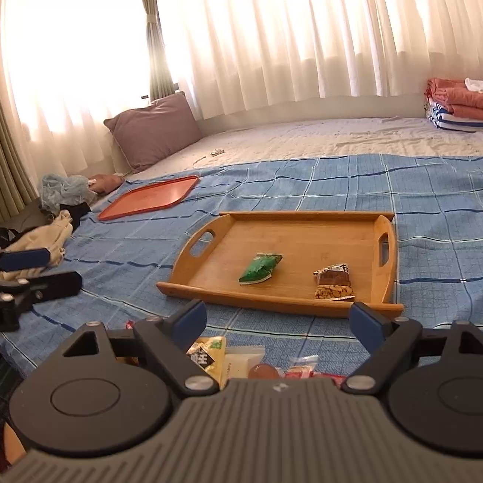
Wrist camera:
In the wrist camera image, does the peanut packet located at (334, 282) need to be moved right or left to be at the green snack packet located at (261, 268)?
Left.
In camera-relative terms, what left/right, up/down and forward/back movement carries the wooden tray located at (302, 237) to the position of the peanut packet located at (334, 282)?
Right: 3.5 centimeters, down: 6.2 centimeters and back: 13.3 centimeters.
